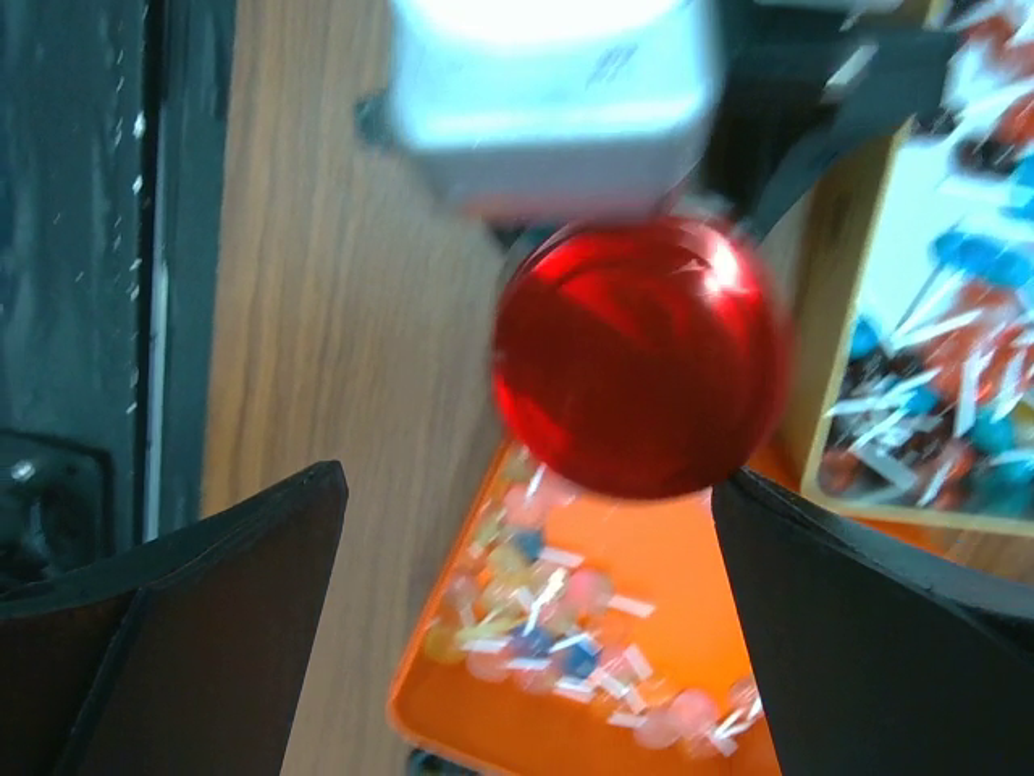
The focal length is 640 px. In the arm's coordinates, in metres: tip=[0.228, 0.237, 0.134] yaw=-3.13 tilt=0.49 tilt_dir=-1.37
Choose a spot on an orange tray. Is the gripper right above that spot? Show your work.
Orange tray: at (658, 553)
Spot straight below the gripper: (556, 327)
Error right in the picture ≈ 0.050 m
Error up in the picture ≈ -0.108 m
Picture right, in the arm's axes = (cos(yaw), sin(yaw)) = (cos(-3.13), sin(-3.13)) = (-1.000, -0.012)
Picture up, in the arm's axes = (-sin(yaw), cos(yaw)) = (0.012, -1.000)
Move = error right × picture right + error up × picture up = 0.050 × (-1.000, -0.012) + (-0.108) × (0.012, -1.000) = (-0.051, 0.107) m
Goal = tip + move = (0.228, 0.237) + (-0.051, 0.107) = (0.177, 0.344) m
Distance to move = √((-0.051)² + 0.107²) = 0.119 m
Lined up (within 0.02 m)? 0.119 ≥ 0.02, so no
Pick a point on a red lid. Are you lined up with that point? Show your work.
Red lid: at (640, 354)
Spot straight below the gripper: (556, 327)
Error right in the picture ≈ 0.023 m
Error up in the picture ≈ 0.035 m (measured parallel to the ground, though from here the point appears below the landing spot)
Picture right, in the arm's axes = (cos(yaw), sin(yaw)) = (cos(-3.13), sin(-3.13)) = (-1.000, -0.012)
Picture up, in the arm's axes = (-sin(yaw), cos(yaw)) = (0.012, -1.000)
Move = error right × picture right + error up × picture up = 0.023 × (-1.000, -0.012) + 0.035 × (0.012, -1.000) = (-0.023, -0.035) m
Goal = tip + move = (0.228, 0.237) + (-0.023, -0.035) = (0.205, 0.202) m
Distance to move = √((-0.023)² + (-0.035)²) = 0.042 m
Lined up (within 0.02 m)? 0.042 ≥ 0.02, so no
